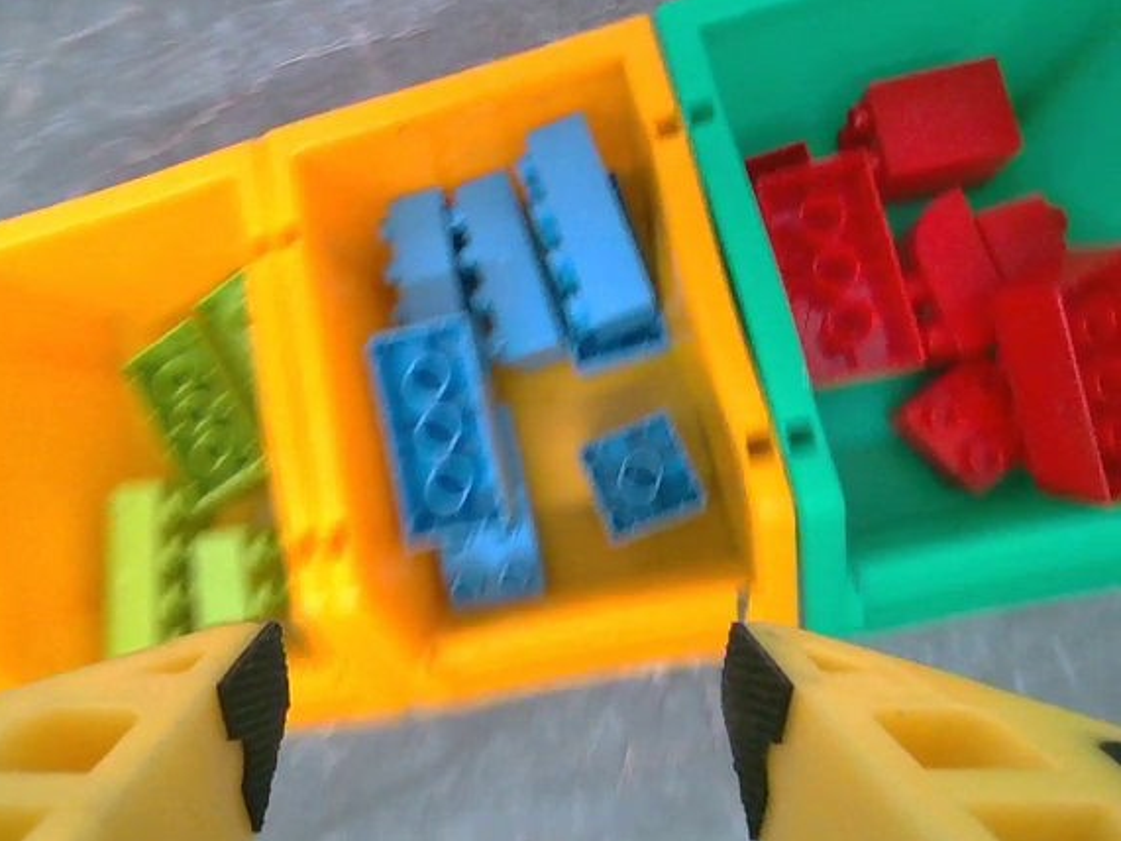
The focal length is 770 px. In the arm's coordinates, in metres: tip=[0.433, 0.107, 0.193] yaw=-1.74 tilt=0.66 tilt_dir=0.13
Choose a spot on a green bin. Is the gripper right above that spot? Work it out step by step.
Green bin: at (886, 582)
Spot straight below the gripper: (617, 560)
Gap right in the image: about 0.075 m
Gap up in the image: about -0.002 m
Image right, in the arm's axes = (cos(yaw), sin(yaw)) = (cos(-1.74), sin(-1.74)) = (-0.168, -0.986)
Image up, in the arm's axes = (-sin(yaw), cos(yaw)) = (0.986, -0.168)
Move = gap right * image right + gap up * image up = 0.075 * (-0.168, -0.986) + (-0.002) * (0.986, -0.168) = (-0.015, -0.074) m
Goal = tip + move = (0.433, 0.107) + (-0.015, -0.074) = (0.418, 0.033) m
Distance to move = sqrt((-0.015)^2 + (-0.074)^2) = 0.076 m
Lined up (within 0.02 m)? 0.076 >= 0.02, so no
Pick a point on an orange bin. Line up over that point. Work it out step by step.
Orange bin: at (552, 621)
Spot straight below the gripper: (617, 560)
Gap right in the image: about -0.017 m
Gap up in the image: about -0.015 m
Image right, in the arm's axes = (cos(yaw), sin(yaw)) = (cos(-1.74), sin(-1.74)) = (-0.168, -0.986)
Image up, in the arm's axes = (-sin(yaw), cos(yaw)) = (0.986, -0.168)
Move = gap right * image right + gap up * image up = -0.017 * (-0.168, -0.986) + (-0.015) * (0.986, -0.168) = (-0.012, 0.019) m
Goal = tip + move = (0.433, 0.107) + (-0.012, 0.019) = (0.421, 0.126) m
Distance to move = sqrt((-0.012)^2 + 0.019^2) = 0.022 m
Already lined up (within 0.02 m)? 0.022 >= 0.02, so no
